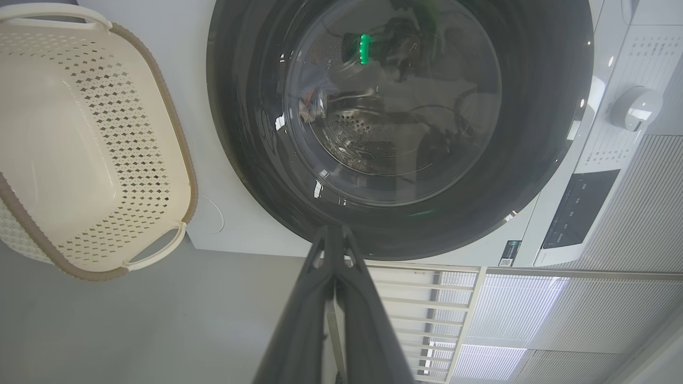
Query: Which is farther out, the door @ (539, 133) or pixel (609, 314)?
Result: Pixel (609, 314).
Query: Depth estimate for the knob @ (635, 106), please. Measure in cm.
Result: 30.1 centimetres.
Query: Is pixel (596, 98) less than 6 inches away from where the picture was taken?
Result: No.
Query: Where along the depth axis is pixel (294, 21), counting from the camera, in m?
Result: 0.311 metres.
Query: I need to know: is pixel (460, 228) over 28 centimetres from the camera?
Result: Yes.
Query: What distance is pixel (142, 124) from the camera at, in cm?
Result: 39.2 centimetres.
